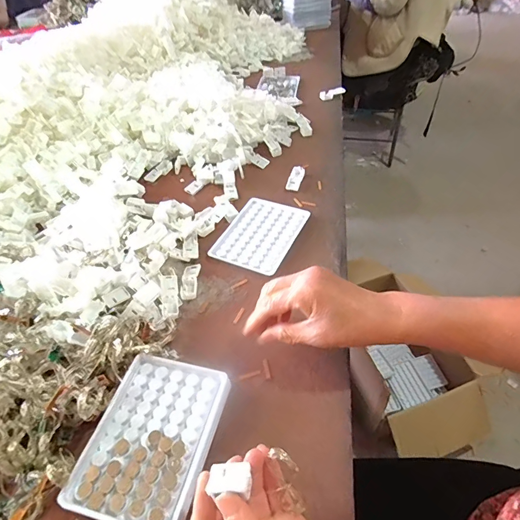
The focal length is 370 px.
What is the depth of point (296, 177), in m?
0.591
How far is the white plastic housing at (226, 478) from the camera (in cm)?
24.1
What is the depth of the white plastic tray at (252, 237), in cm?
50.8
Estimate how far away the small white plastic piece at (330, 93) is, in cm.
81.5
